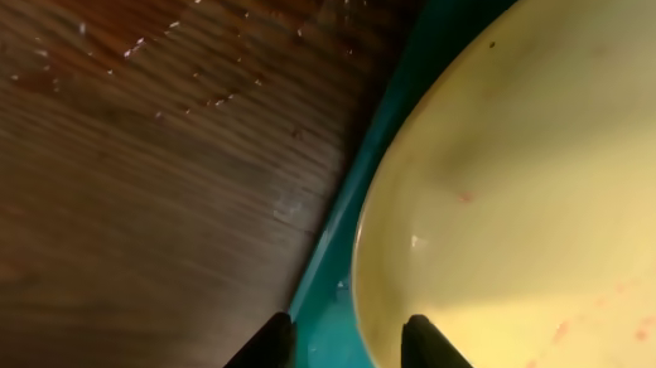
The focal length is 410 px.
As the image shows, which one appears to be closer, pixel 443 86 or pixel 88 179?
pixel 443 86

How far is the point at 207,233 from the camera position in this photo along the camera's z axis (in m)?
0.14

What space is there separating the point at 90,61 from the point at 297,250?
0.08 m

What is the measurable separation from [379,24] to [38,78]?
99 millimetres

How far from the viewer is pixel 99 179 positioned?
0.14 m

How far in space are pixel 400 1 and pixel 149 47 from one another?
67 mm

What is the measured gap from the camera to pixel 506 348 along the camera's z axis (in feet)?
0.45

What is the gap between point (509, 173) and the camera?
0.10m

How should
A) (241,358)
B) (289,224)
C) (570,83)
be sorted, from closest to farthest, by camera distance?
(241,358) < (570,83) < (289,224)

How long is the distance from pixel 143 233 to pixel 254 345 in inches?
3.47

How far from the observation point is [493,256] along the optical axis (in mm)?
119

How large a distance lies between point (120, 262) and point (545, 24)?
0.16 metres

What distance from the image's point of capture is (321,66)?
10.7cm

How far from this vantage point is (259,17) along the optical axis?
0.10 m

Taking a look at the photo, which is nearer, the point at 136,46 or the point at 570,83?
the point at 570,83

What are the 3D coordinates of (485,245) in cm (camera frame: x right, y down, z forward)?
(4.6, 1.8, 11.7)

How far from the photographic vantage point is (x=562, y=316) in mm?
126

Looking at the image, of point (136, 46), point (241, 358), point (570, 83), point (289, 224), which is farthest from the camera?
point (289, 224)

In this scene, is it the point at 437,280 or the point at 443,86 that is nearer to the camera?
the point at 443,86

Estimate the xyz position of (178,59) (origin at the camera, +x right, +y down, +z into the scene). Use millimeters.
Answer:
(-40, -34, 113)

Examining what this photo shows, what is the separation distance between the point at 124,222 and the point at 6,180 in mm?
42

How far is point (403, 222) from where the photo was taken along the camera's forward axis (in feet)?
0.38

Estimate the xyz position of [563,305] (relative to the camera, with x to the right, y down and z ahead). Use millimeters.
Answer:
(74, 38, 123)
